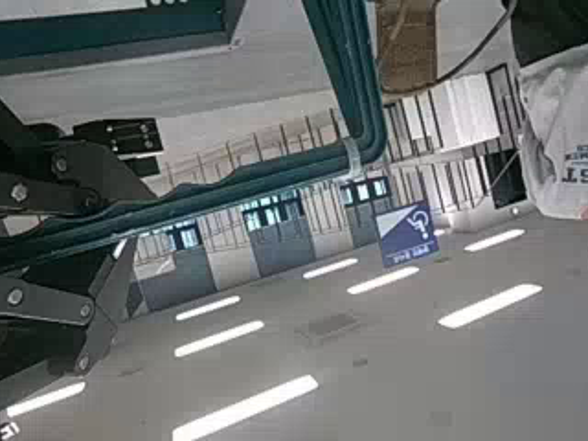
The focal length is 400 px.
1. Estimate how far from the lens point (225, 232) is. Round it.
It's about 7.41 meters away.
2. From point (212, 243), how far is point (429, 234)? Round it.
About 4.47 meters, straight-line.
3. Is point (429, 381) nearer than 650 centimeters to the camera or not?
yes
